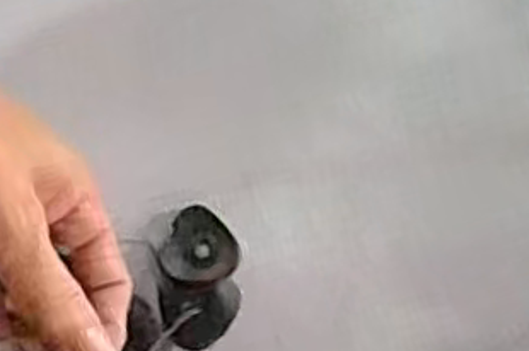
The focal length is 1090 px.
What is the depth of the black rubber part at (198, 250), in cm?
49.2
